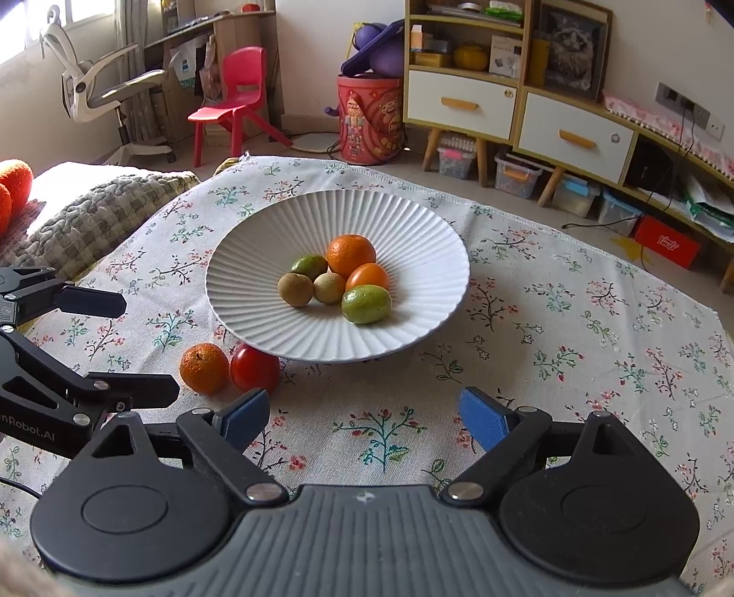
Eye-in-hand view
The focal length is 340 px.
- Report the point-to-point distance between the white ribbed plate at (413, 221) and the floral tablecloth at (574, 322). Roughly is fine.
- 18 cm
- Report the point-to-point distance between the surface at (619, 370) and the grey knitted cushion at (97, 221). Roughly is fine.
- 63 cm
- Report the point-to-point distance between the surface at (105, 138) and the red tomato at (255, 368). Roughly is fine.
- 195 cm
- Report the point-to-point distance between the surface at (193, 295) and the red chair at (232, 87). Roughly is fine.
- 143 cm
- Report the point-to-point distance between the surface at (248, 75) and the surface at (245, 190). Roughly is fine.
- 117 cm
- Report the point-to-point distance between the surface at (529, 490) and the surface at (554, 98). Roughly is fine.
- 110 cm
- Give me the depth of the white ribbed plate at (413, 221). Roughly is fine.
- 31 cm
